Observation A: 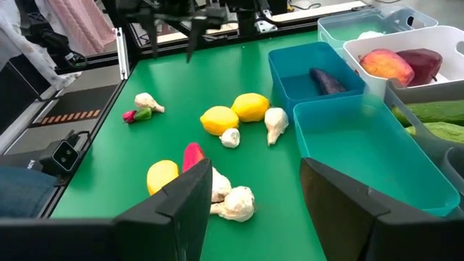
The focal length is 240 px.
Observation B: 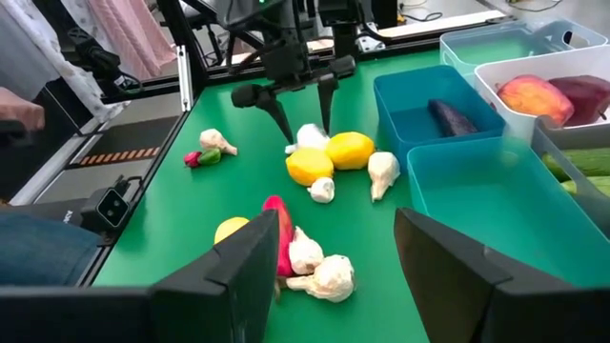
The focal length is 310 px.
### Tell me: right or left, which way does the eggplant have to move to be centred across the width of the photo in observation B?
Left

